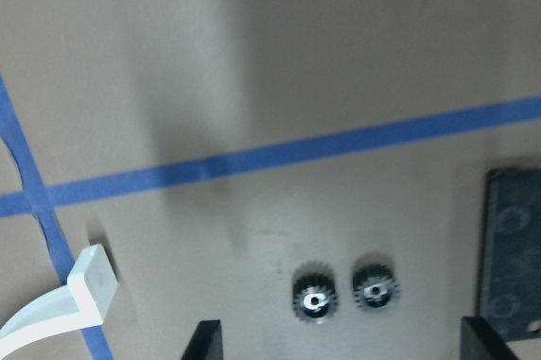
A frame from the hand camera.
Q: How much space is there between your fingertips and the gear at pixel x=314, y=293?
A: Around 4.4 centimetres.
